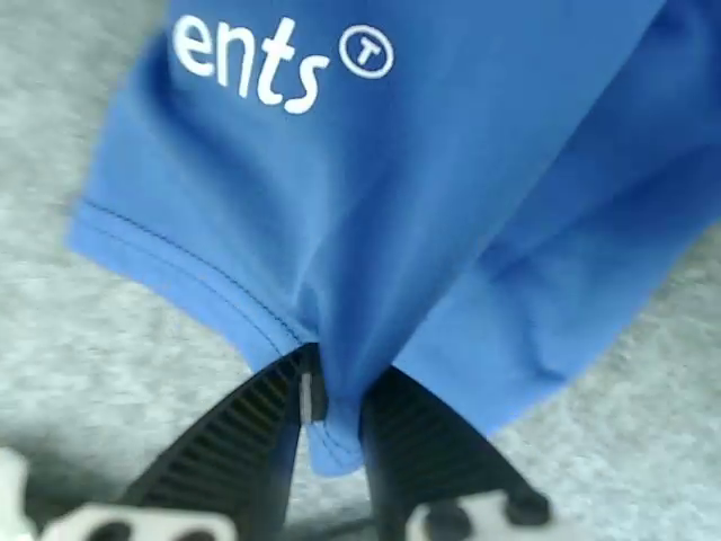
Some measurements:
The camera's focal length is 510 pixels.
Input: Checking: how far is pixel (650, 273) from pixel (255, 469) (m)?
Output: 0.128 meters.
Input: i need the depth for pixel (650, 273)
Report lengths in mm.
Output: 153 millimeters.
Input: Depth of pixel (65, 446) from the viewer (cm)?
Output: 19.8 centimeters.
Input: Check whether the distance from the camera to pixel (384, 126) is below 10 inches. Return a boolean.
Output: True
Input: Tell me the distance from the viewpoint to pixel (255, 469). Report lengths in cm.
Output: 8.8 centimeters.
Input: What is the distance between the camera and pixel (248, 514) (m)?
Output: 0.078 meters.
